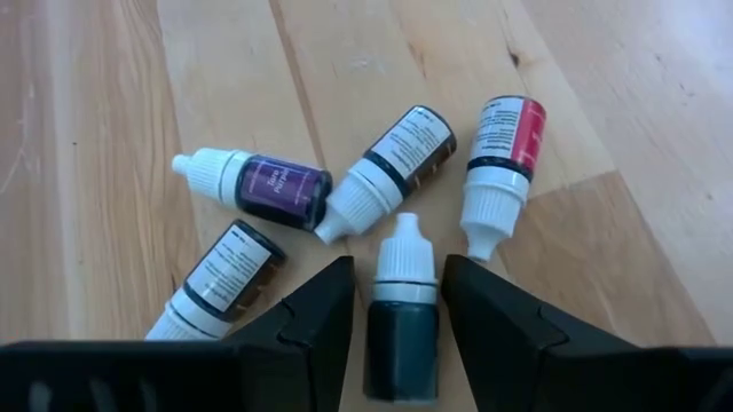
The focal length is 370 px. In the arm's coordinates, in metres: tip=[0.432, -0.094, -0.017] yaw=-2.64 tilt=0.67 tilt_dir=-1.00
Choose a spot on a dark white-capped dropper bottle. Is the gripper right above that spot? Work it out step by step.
Dark white-capped dropper bottle: at (401, 365)
Spot straight below the gripper: (403, 274)
Gap right in the picture ≈ -0.002 m
Gap up in the picture ≈ -0.024 m
Picture right, in the arm's axes = (cos(yaw), sin(yaw)) = (cos(-2.64), sin(-2.64)) = (-0.877, -0.481)
Picture up, in the arm's axes = (-sin(yaw), cos(yaw)) = (0.481, -0.877)
Move = gap right × picture right + gap up × picture up = -0.002 × (-0.877, -0.481) + (-0.024) × (0.481, -0.877) = (-0.010, 0.022) m
New position = tip + move = (0.432, -0.094) + (-0.010, 0.022) = (0.422, -0.072) m
Length of the move = √((-0.010)² + 0.022²) = 0.024 m
Lined up (within 0.02 m)? 0.024 ≥ 0.02, so no
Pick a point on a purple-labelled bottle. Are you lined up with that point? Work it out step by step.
Purple-labelled bottle: at (273, 188)
Spot straight below the gripper: (403, 274)
Gap right in the picture ≈ -0.035 m
Gap up in the picture ≈ 0.021 m
Picture right, in the arm's axes = (cos(yaw), sin(yaw)) = (cos(-2.64), sin(-2.64)) = (-0.877, -0.481)
Picture up, in the arm's axes = (-sin(yaw), cos(yaw)) = (0.481, -0.877)
Move = gap right × picture right + gap up × picture up = -0.035 × (-0.877, -0.481) + 0.021 × (0.481, -0.877) = (0.041, -0.002) m
New position = tip + move = (0.432, -0.094) + (0.041, -0.002) = (0.473, -0.096) m
Length of the move = √(0.041² + (-0.002)²) = 0.041 m
Lined up (within 0.02 m)? 0.041 ≥ 0.02, so no
